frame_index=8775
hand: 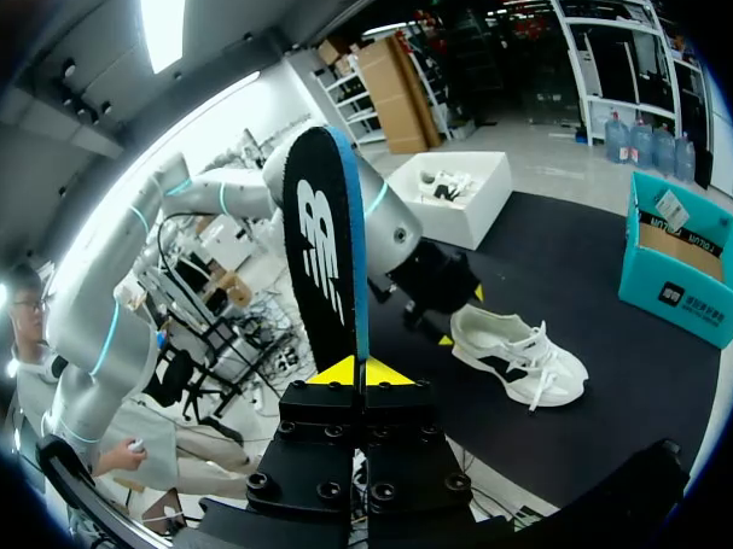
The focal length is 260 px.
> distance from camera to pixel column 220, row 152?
4 feet
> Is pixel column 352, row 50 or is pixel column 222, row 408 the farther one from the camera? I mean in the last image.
pixel column 352, row 50
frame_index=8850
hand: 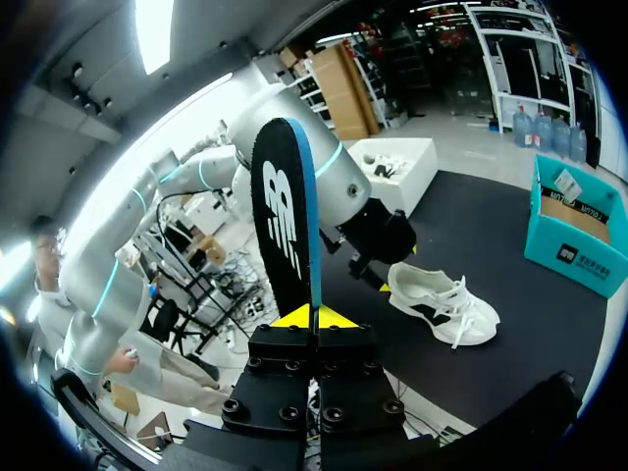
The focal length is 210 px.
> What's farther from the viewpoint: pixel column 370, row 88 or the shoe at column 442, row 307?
pixel column 370, row 88
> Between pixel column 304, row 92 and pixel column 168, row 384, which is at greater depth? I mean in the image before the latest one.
pixel column 304, row 92
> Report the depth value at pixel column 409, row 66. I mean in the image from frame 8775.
8 feet
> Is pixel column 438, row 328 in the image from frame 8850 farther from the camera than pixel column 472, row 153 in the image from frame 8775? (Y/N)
N
